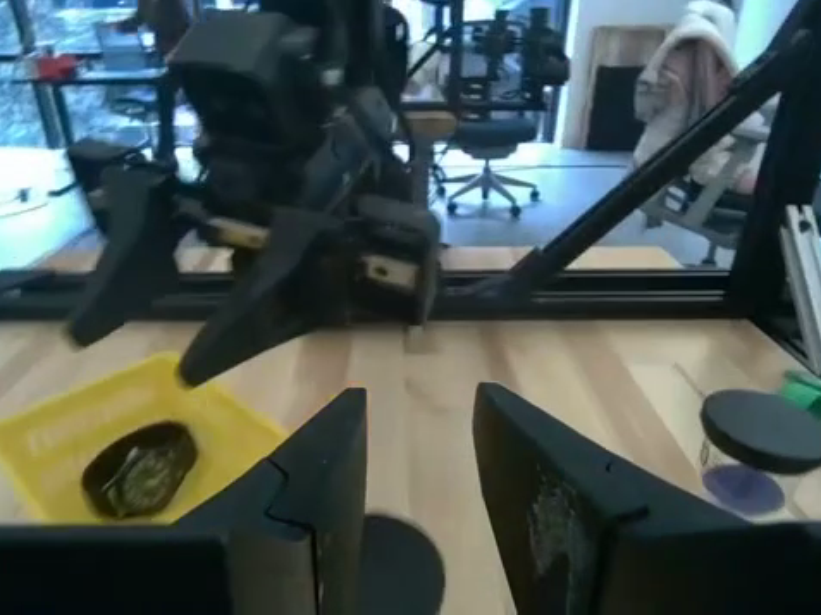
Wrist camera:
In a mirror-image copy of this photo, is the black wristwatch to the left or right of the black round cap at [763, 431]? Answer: right
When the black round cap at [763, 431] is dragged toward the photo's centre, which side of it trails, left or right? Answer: right
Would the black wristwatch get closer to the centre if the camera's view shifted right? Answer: no
